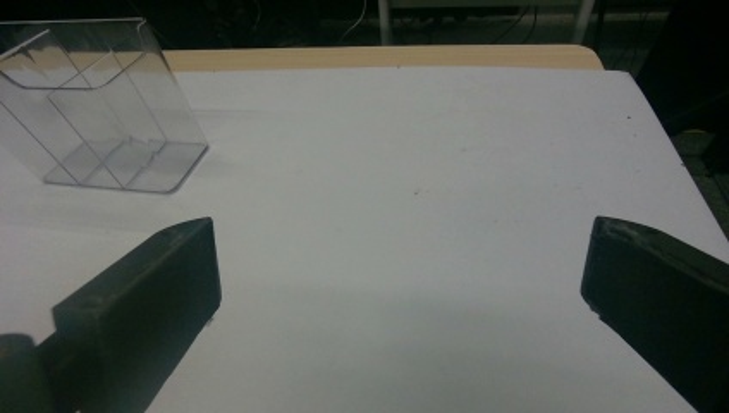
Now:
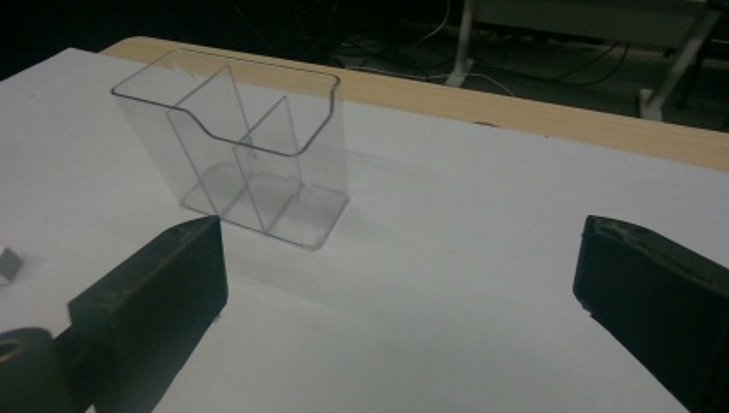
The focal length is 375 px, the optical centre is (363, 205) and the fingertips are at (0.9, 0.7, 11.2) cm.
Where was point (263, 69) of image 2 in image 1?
[85, 28]
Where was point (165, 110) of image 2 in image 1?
out of view
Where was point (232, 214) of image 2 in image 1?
[93, 180]
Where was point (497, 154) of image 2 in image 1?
[352, 89]
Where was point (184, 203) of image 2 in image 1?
[47, 180]
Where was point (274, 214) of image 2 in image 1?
[133, 173]
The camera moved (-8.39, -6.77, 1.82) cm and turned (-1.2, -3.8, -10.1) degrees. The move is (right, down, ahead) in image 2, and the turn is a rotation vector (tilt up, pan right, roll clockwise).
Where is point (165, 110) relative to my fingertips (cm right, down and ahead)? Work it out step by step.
In image 1: out of view, so can't triangulate
Depth by eye ≈ 21.4 cm
Right of the camera = (x - centre x) · depth / focal length = (165 - 363) · 21.4 / 375 = -11.3 cm
Down from the camera = (y - centre y) · depth / focal length = (110 - 205) · 21.4 / 375 = -5.4 cm
Offset = (right, down, depth) - fingertips = (-11.3, -5.4, 21.4) - (0.9, 0.7, 11.2) = (-12.2, -6.1, 10.2) cm
Between the fingers? no
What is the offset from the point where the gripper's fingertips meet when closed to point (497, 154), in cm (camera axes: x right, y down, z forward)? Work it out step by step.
In image 1: (352, 89)
Lens distortion: small
With the camera's turn undone = (352, 89) rotated by (1.2, 3.8, 10.1) degrees = (398, 82)
Disparity in x = 398 - 497 = -99 px
Pixels from centre = 398 - 363 = 35 px
Depth = (focal length · move right - pixels from centre · move ahead) / disparity = (375 · (-8.39) - 35 · 1.82) / (-99) = (-3146.25 - 63.7) / (-99) = -3209.95 / (-99) = 32.4 cm
Right of the camera = (x - centre x) · depth / focal length = (497 - 363) · 32.4 / 375 = 11.6 cm
Down from the camera = (y - centre y) · depth / focal length = (154 - 205) · 32.4 / 375 = -4.4 cm
Offset = (right, down, depth) - fingertips = (11.6, -4.4, 32.4) - (0.9, 0.7, 11.2) = (10.7, -5.1, 21.2) cm
Between the fingers? no
